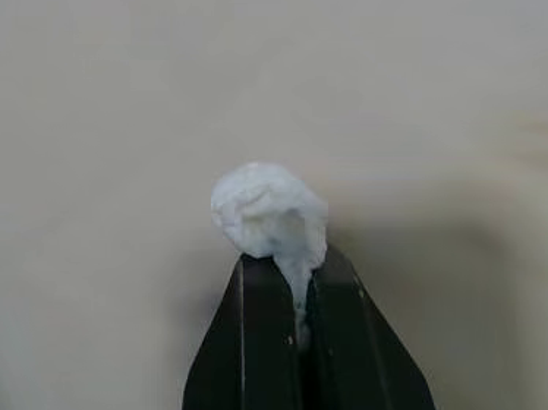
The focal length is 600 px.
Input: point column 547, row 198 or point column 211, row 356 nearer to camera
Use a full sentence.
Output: Between point column 547, row 198 and point column 211, row 356, the lens is nearest to point column 211, row 356.
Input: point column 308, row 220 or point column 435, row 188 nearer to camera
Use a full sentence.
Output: Between point column 308, row 220 and point column 435, row 188, the lens is nearest to point column 308, row 220.
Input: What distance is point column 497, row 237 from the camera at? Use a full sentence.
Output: The photo places point column 497, row 237 at a depth of 11 centimeters.
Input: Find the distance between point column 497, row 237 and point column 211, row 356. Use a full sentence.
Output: The actual distance between point column 497, row 237 and point column 211, row 356 is close to 6 centimeters.
